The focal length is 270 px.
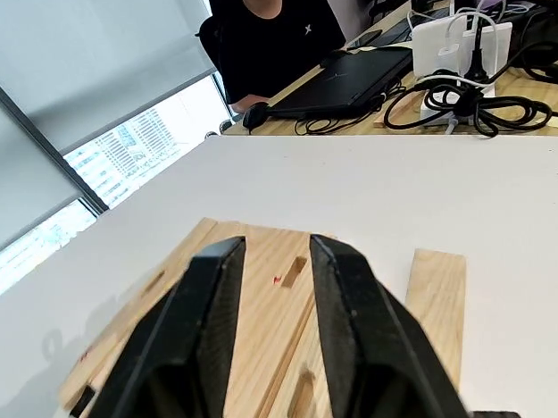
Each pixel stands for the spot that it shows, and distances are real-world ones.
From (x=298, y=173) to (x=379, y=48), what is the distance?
0.535 meters

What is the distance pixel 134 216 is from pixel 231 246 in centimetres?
51.6

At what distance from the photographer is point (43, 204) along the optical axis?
1224 mm

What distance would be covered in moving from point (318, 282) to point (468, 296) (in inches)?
6.97

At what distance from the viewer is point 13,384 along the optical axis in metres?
0.293

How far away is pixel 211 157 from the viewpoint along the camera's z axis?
0.624 meters

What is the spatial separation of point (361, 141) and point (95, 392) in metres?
0.455

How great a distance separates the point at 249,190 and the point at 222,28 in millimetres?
778

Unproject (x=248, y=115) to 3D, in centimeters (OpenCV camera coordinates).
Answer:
(-7.6, -23.3, 69.7)

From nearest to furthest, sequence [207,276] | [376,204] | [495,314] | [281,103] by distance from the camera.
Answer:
[207,276] → [495,314] → [376,204] → [281,103]

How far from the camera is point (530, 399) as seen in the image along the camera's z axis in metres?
0.146

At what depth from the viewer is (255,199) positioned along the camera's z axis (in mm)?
419

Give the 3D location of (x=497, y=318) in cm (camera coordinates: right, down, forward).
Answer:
(15.1, 7.6, 18.4)

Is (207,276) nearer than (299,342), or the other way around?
(207,276)

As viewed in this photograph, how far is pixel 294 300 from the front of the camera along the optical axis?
224mm

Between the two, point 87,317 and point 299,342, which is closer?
point 299,342

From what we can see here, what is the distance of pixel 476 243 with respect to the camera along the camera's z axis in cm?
23.5

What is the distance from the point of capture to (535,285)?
0.193 m

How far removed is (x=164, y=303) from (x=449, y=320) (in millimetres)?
191

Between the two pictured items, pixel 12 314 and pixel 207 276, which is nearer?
pixel 207 276

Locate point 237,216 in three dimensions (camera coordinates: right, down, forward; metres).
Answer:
(-0.062, 0.012, 0.400)

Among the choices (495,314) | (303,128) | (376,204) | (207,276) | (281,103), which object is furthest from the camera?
(281,103)

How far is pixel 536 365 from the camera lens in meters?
0.157
